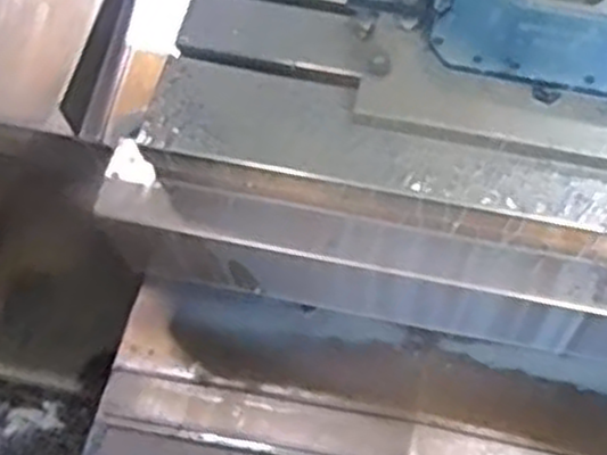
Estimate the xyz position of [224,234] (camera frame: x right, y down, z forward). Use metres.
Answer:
(-0.088, 0.010, 1.018)

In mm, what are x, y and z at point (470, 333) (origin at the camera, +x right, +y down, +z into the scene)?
(214, 136, 1080)

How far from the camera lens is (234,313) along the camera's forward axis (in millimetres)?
1217

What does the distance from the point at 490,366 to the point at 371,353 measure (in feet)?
0.53

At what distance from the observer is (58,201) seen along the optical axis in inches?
56.93

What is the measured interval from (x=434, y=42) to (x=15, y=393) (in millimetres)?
966

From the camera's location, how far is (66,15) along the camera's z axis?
1167 mm

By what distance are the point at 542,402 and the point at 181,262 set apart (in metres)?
0.52

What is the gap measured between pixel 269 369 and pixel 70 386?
426 mm

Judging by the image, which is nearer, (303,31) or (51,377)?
(303,31)

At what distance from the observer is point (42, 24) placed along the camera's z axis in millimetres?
1165

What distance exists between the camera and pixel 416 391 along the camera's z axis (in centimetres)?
112.8

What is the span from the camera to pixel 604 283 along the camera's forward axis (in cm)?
92.6

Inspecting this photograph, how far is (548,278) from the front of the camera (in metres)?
0.94

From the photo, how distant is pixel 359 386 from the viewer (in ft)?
3.81

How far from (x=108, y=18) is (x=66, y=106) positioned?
0.12 metres

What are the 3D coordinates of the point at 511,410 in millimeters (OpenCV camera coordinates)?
(274, 240, 1104)

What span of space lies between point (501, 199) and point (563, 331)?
0.21 m

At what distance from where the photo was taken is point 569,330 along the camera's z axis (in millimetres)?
984
